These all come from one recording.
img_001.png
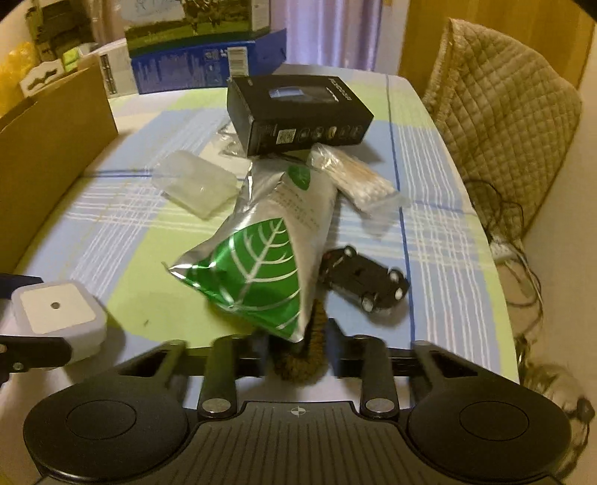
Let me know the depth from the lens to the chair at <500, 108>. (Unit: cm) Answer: about 44.1cm
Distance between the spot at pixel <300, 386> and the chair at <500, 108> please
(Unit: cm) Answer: about 68.9cm
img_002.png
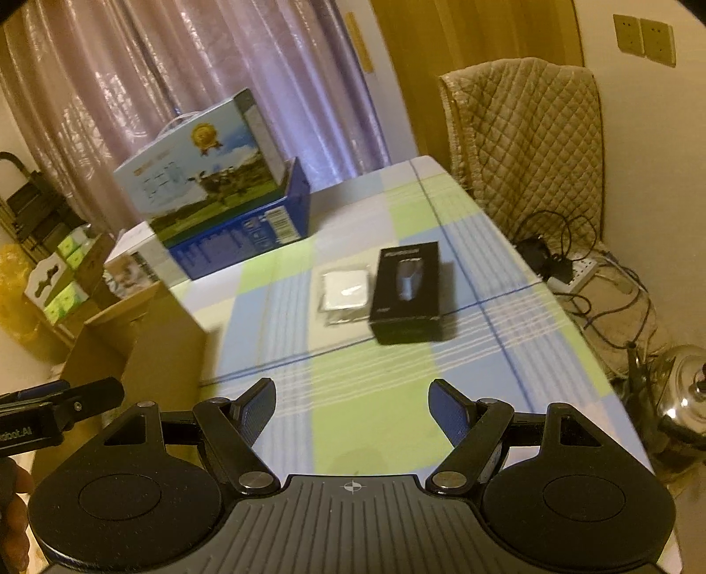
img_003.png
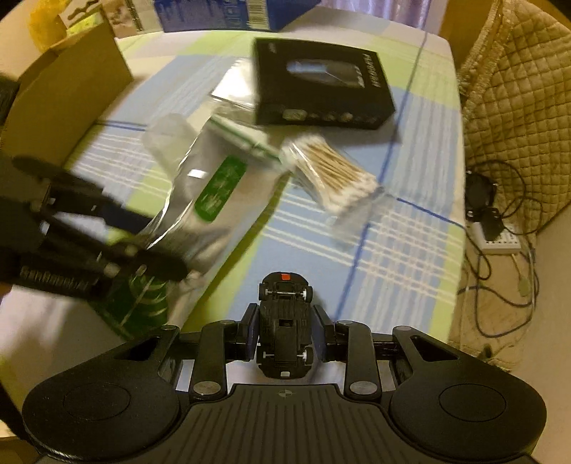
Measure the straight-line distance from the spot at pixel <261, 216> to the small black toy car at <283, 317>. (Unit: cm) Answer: about 11.5cm
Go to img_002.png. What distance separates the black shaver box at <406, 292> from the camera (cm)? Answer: about 38.2cm
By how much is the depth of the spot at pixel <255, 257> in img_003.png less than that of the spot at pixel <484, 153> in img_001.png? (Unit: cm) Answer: 33.1cm
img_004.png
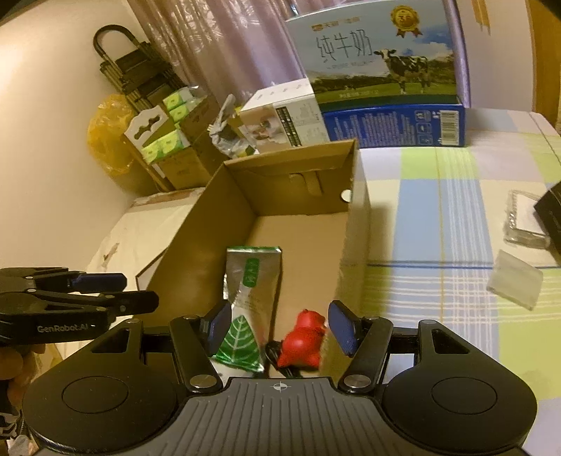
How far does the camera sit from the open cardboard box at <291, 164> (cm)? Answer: about 34.8cm
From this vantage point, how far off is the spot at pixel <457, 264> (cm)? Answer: about 28.3cm
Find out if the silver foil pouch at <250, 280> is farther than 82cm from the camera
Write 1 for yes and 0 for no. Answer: 0
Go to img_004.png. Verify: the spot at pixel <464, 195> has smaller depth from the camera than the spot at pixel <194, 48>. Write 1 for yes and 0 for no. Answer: 1
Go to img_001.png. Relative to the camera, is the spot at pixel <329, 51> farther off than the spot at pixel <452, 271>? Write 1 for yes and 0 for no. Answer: 1
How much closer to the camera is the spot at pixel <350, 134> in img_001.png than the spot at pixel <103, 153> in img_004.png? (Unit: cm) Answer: 103.6cm
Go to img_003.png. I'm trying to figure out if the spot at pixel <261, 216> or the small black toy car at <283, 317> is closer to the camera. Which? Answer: the small black toy car at <283, 317>
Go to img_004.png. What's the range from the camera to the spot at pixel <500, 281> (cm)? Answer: about 23.6cm
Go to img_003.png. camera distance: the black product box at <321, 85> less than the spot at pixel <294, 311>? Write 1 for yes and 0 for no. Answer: 0
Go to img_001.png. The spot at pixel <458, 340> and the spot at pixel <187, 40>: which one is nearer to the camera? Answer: the spot at pixel <458, 340>
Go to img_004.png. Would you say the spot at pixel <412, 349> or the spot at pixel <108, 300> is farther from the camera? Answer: the spot at pixel <108, 300>
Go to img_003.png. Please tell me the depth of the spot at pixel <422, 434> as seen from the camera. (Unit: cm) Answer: about 3.8cm
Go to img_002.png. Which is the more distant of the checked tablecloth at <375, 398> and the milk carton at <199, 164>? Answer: the milk carton
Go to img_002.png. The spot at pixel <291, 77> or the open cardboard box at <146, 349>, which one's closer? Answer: the open cardboard box at <146, 349>
